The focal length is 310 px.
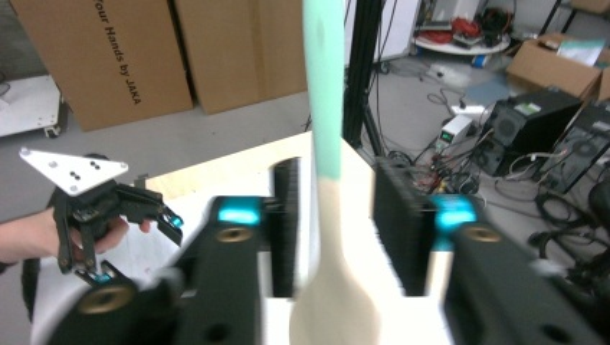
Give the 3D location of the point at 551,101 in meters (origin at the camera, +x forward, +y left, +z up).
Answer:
(1.397, -1.113, 0.319)

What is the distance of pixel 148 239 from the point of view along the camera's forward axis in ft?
1.67

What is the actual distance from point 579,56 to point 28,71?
11.609ft

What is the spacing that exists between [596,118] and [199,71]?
186.4 cm

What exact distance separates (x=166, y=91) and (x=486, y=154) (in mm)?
1744

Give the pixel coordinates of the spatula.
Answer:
(324, 86)

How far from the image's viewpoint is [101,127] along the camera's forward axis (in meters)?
1.74

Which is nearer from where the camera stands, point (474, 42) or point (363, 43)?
point (363, 43)

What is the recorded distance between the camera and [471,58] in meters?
2.53

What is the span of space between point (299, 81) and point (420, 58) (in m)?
1.15

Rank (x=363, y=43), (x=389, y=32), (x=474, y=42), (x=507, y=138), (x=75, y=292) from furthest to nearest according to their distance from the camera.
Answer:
(x=474, y=42), (x=389, y=32), (x=507, y=138), (x=363, y=43), (x=75, y=292)

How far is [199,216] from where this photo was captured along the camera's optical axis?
0.54 metres

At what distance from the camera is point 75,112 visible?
1634 mm

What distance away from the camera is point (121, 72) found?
1.61m

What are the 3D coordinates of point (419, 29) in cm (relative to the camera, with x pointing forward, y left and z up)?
(246.0, -90.7, 112.9)

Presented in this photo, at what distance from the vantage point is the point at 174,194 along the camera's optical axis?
58.9 centimetres

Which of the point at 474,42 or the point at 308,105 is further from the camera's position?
the point at 474,42

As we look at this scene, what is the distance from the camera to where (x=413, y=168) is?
1.52 metres
